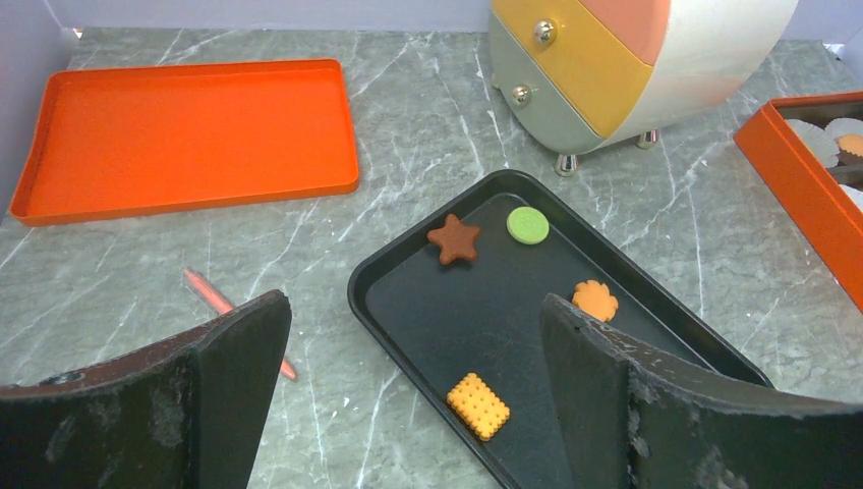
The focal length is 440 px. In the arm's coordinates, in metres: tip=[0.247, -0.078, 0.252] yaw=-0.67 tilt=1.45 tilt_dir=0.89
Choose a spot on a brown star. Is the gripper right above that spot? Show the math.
Brown star: pixel (457, 236)
Going straight down, the gripper lands at: (384, 428)
Error right in the picture ≈ 0.058 m
Error up in the picture ≈ 0.173 m
Picture right, in the arm's axes = (cos(yaw), sin(yaw)) = (cos(-0.67), sin(-0.67)) = (0.784, -0.621)
Picture up, in the arm's axes = (-sin(yaw), cos(yaw)) = (0.621, 0.784)
Move = error right * picture right + error up * picture up = 0.058 * (0.784, -0.621) + 0.173 * (0.621, 0.784) = (0.153, 0.100) m
New position = tip + move = (0.247, -0.078) + (0.153, 0.100) = (0.400, 0.022) m
Length of the move = sqrt(0.153^2 + 0.100^2) = 0.183 m
Lined up (within 0.02 m)? 0.183 >= 0.02, so no
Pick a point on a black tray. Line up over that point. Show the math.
Black tray: pixel (451, 316)
Going straight down, the gripper lands at: (384, 428)
Error right in the picture ≈ 0.055 m
Error up in the picture ≈ 0.100 m
Picture right, in the arm's axes = (cos(yaw), sin(yaw)) = (cos(-0.67), sin(-0.67)) = (0.784, -0.621)
Picture up, in the arm's axes = (-sin(yaw), cos(yaw)) = (0.621, 0.784)
Move = error right * picture right + error up * picture up = 0.055 * (0.784, -0.621) + 0.100 * (0.621, 0.784) = (0.105, 0.044) m
New position = tip + move = (0.247, -0.078) + (0.105, 0.044) = (0.352, -0.034) m
Length of the move = sqrt(0.105^2 + 0.044^2) = 0.114 m
Lined up to begin with (within 0.02 m)? 0.114 >= 0.02, so no
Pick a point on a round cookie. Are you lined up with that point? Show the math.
Round cookie: pixel (525, 221)
Going straight down, the gripper lands at: (384, 428)
Error right in the picture ≈ 0.133 m
Error up in the picture ≈ 0.205 m
Picture right, in the arm's axes = (cos(yaw), sin(yaw)) = (cos(-0.67), sin(-0.67)) = (0.784, -0.621)
Picture up, in the arm's axes = (-sin(yaw), cos(yaw)) = (0.621, 0.784)
Move = error right * picture right + error up * picture up = 0.133 * (0.784, -0.621) + 0.205 * (0.621, 0.784) = (0.232, 0.078) m
New position = tip + move = (0.247, -0.078) + (0.232, 0.078) = (0.479, 0.000) m
Length of the move = sqrt(0.232^2 + 0.078^2) = 0.245 m
Lined up (within 0.02 m)? 0.245 >= 0.02, so no
